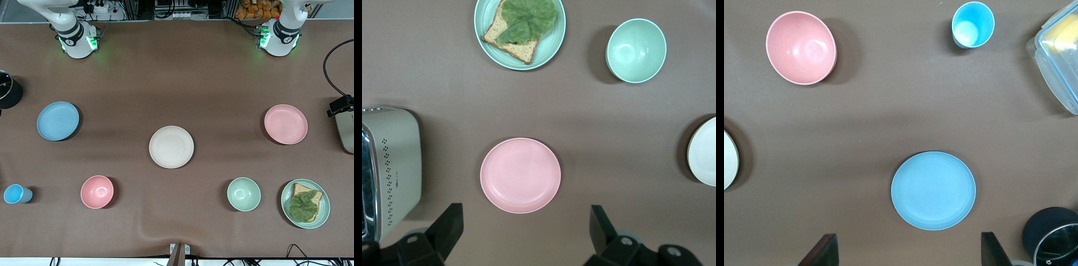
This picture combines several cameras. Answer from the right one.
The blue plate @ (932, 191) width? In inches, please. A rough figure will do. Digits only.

8

